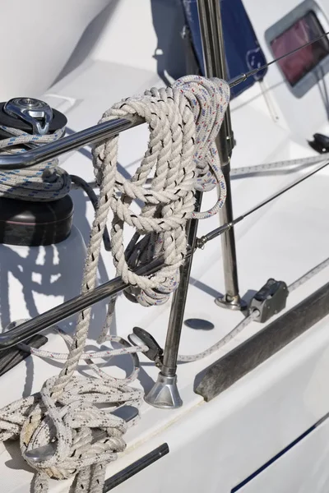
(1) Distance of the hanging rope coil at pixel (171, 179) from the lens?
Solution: That's 2.24 meters.
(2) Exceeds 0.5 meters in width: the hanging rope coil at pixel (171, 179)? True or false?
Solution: false
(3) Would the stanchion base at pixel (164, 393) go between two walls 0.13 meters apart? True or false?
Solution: true
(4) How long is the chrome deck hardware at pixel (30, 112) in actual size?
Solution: It comes to about 0.10 meters.
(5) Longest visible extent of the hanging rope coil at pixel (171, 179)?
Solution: Looks like 0.41 meters.
